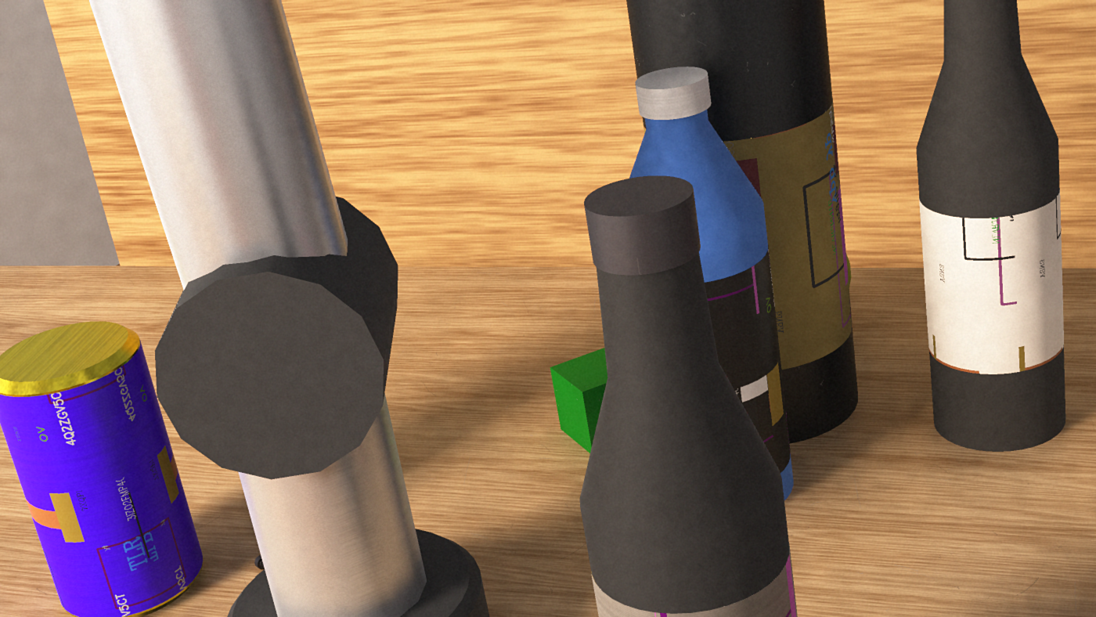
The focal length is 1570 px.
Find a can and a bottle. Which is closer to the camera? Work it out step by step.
Can: pixel (98, 470), depth ~ 66.8 cm
Bottle: pixel (673, 431), depth ~ 43.4 cm
Comparison: 43.4 < 66.8
Closer: bottle
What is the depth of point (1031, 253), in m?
0.677
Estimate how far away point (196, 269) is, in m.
0.547
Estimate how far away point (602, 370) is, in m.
0.774
